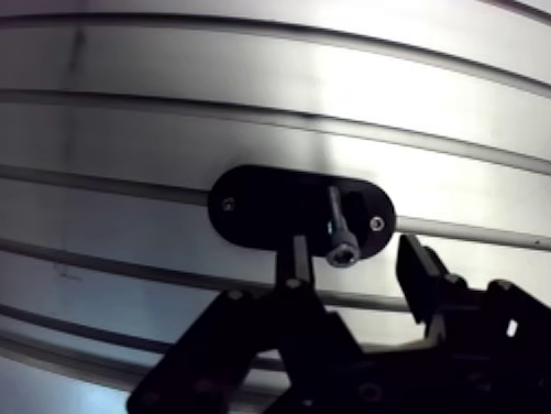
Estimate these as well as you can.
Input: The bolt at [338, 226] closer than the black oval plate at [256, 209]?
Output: yes
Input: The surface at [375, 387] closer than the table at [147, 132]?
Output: yes
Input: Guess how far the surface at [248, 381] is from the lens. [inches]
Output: It's roughly 10.1 in from the lens.
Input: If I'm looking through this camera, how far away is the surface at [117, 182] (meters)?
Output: I'd say 0.242 m.
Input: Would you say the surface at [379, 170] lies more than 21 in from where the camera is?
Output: no
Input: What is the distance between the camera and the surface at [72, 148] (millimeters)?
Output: The surface at [72, 148] sits about 234 mm away.
